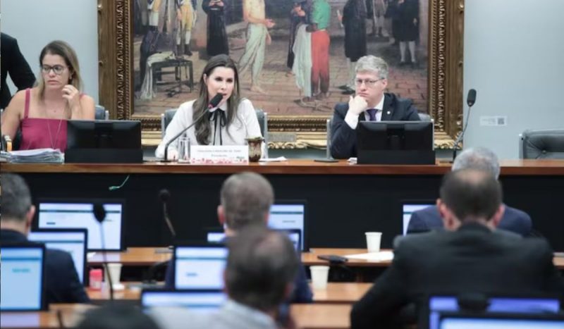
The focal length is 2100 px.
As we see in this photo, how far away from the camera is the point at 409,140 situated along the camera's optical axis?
45.8ft

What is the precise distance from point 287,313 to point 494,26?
14.5 m

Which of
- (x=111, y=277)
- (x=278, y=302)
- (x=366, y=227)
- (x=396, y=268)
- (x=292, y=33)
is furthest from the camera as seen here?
(x=292, y=33)

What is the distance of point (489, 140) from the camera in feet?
64.2

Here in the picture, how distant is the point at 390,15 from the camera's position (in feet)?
63.6

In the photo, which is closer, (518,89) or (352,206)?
(352,206)

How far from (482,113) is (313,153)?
1.64 metres

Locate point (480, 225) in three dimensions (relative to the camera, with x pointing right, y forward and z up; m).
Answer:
(0.70, 7.44, -0.21)

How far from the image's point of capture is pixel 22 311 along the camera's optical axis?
7457 millimetres

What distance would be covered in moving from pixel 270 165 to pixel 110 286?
4947mm

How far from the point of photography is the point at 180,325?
499cm

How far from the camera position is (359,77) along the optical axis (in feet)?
51.3

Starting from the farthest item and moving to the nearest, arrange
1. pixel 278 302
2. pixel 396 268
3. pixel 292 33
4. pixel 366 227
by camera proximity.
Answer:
pixel 292 33 > pixel 366 227 > pixel 396 268 > pixel 278 302

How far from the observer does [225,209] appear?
7797 mm

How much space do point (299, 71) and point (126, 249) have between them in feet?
26.7

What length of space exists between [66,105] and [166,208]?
198cm

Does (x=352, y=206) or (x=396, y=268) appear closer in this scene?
(x=396, y=268)

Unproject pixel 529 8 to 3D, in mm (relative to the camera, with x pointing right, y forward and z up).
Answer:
(2303, 19578, 1459)

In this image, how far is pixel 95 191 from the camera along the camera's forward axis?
13.6 metres

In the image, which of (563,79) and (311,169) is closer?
(311,169)

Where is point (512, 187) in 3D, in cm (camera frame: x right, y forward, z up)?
(149, 1359, -15)

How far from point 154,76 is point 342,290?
1033 centimetres

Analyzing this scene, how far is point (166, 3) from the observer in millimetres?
19328
